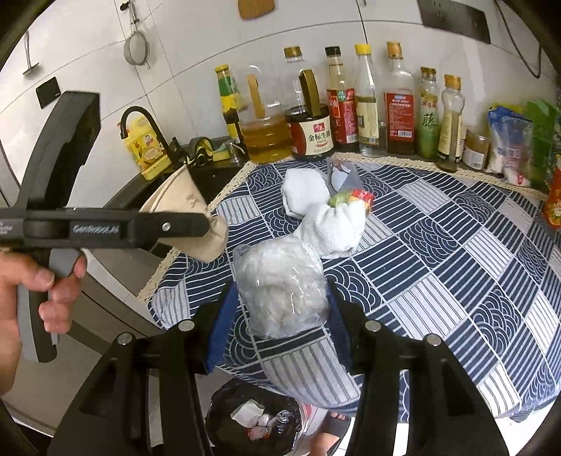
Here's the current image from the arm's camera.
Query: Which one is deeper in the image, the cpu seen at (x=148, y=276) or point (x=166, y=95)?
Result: Not in view
